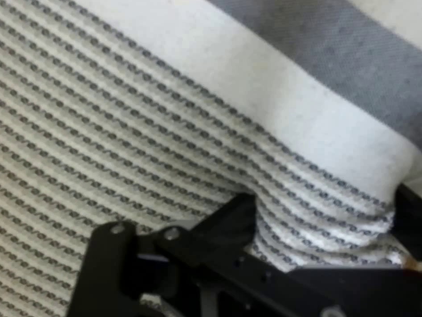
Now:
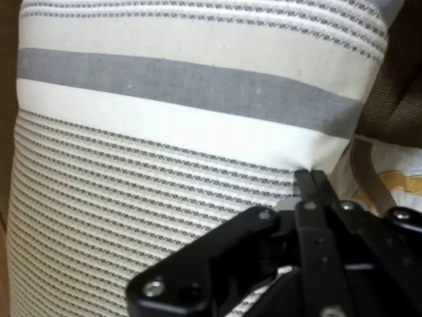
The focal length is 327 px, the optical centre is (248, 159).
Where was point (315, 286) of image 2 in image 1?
on the gripper
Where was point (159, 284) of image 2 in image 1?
on the gripper
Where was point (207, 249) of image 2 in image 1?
on the gripper
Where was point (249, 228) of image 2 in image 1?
on the gripper
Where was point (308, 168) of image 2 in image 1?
moved
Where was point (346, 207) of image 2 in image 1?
on the gripper
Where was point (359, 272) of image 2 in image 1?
on the gripper
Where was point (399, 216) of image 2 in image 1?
on the gripper
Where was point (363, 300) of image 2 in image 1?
on the gripper
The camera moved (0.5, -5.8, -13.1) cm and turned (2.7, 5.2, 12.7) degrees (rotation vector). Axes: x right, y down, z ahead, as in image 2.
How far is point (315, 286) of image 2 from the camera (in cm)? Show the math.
Match in image 1: it moves with the camera, so can't triangulate
Estimated depth ≈ 7.7 cm
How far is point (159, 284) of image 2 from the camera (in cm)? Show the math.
Match in image 1: it moves with the camera, so can't triangulate
Estimated depth ≈ 8.6 cm
